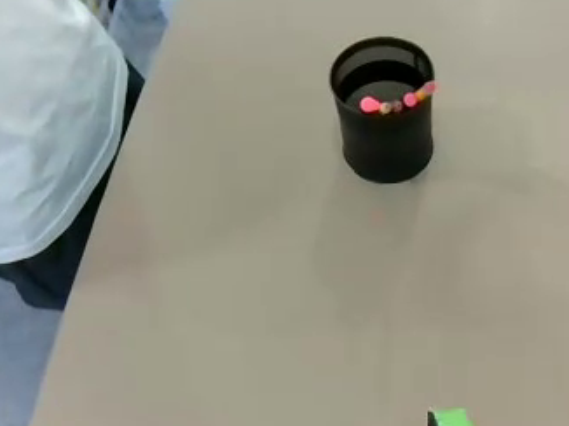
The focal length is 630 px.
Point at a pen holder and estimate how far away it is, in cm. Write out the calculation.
Pixel: (388, 149)
Opposite edges: (382, 37), (382, 182)
Size in the image = 182 - 37 = 145 px
True size ≈ 12.5 cm
Distance from the camera = focal length · true size / size in the image = 630 · 12.5 / 145 = 54.3 cm
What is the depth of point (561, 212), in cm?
49.7
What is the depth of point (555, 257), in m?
0.48
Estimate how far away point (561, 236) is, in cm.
49.0
